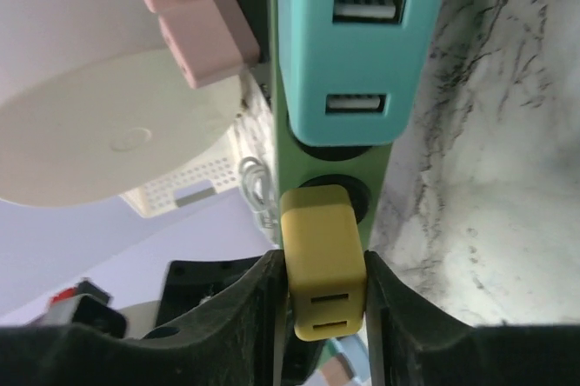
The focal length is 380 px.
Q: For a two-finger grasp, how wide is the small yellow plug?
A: My estimate is 2.6 centimeters.
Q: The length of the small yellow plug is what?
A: I'd guess 5.5 centimeters.
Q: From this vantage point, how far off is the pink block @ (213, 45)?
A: 21.6 centimeters or so.
